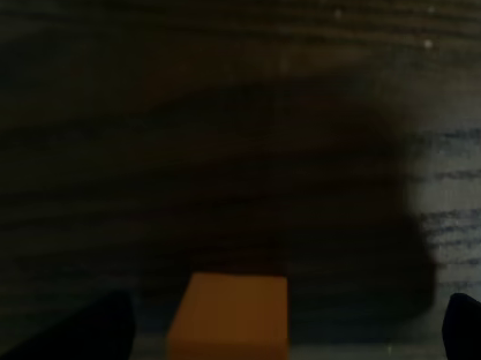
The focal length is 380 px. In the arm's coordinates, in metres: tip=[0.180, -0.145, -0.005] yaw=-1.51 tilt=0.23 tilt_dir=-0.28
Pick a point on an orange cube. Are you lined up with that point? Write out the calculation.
Orange cube: at (230, 327)
Going straight down, the gripper lands at: (284, 315)
Gap right in the image ≈ -0.013 m
Gap up in the image ≈ 0.005 m (as if seen from straight overhead; perspective puts the point's pixel below the landing spot)
Image right, in the arm's axes = (cos(yaw), sin(yaw)) = (cos(-1.51), sin(-1.51)) = (0.061, -0.998)
Image up, in the arm's axes = (-sin(yaw), cos(yaw)) = (0.998, 0.061)
Move = gap right · image right + gap up · image up = -0.013 · (0.061, -0.998) + 0.005 · (0.998, 0.061) = (0.004, 0.013) m
Target = tip + move = (0.180, -0.145) + (0.004, 0.013) = (0.184, -0.132) m
Length of the move = √(0.004² + 0.013²) = 0.014 m
Lined up (within 0.02 m)? 0.014 < 0.02, so yes
